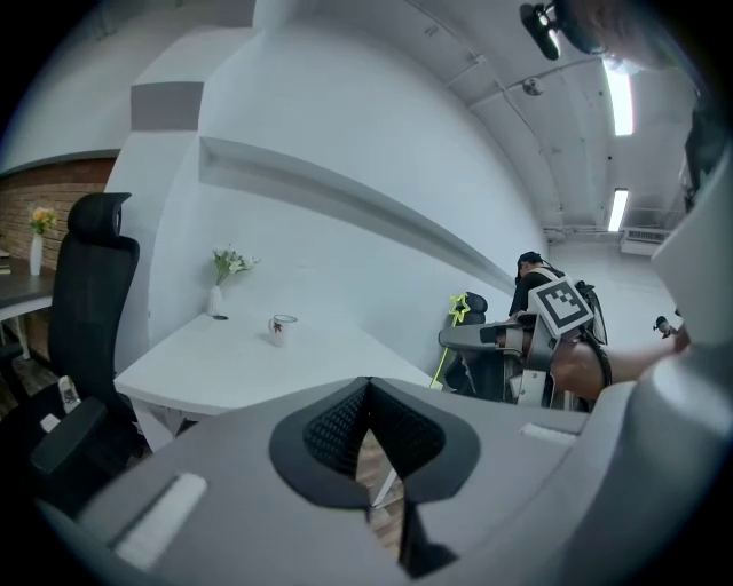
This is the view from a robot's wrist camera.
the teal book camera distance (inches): no teal book in view
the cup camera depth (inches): 19.6
